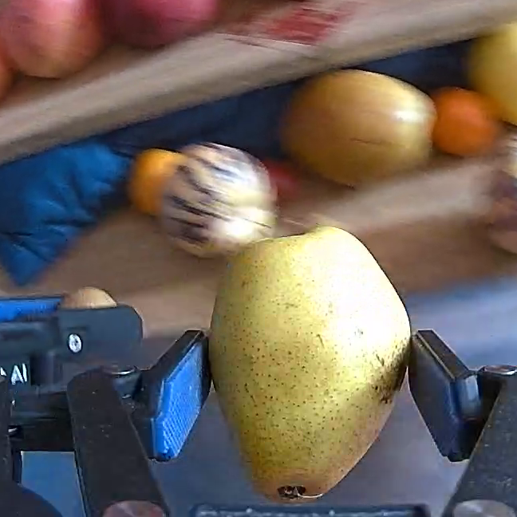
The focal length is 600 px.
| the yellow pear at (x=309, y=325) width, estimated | 0.05m. |
